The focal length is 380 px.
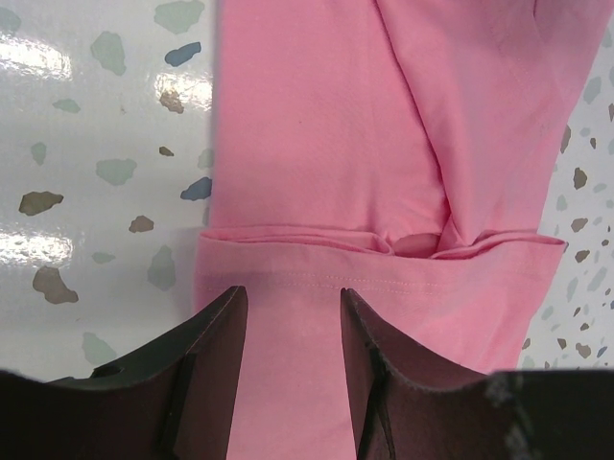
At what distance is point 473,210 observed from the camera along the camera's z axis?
21.3cm

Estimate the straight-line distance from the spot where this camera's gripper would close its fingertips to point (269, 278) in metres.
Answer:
0.038

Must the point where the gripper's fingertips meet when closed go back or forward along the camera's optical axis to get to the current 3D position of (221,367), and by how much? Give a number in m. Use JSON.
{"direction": "back", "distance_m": 0.047}

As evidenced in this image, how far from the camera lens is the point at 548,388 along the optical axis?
32 mm

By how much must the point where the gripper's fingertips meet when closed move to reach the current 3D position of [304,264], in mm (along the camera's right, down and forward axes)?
(4, -8, 40)

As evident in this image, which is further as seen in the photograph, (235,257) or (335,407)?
(335,407)

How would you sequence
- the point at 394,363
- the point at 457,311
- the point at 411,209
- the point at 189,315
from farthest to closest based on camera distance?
the point at 457,311, the point at 411,209, the point at 189,315, the point at 394,363

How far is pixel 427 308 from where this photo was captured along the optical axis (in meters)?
0.217

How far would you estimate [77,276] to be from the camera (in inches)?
6.25

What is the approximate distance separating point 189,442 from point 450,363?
2.18 inches

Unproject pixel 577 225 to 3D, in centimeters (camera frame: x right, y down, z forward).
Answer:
(21.4, -0.6, 29.9)

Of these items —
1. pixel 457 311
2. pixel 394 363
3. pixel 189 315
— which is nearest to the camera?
pixel 394 363

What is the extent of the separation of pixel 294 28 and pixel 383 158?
3.13 inches

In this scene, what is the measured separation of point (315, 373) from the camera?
0.688 feet

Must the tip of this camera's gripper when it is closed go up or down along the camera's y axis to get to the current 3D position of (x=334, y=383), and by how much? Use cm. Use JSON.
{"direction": "down", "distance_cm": 6.3}

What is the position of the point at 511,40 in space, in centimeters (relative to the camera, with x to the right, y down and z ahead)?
(11.2, -10.9, 20.9)

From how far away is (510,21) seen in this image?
8.06 inches

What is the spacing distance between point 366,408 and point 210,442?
4.1cm

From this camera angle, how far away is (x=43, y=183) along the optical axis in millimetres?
146

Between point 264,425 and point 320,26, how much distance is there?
8.22 inches

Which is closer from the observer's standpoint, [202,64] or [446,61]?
[202,64]

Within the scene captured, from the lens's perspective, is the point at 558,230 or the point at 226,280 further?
the point at 558,230

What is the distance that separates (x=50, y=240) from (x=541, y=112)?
276 mm

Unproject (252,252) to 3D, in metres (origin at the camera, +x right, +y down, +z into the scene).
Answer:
(-0.028, 0.009, 0.172)

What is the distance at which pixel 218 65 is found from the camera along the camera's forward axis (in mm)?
163

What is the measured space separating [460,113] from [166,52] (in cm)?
14.6

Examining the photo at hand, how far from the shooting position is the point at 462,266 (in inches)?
8.24
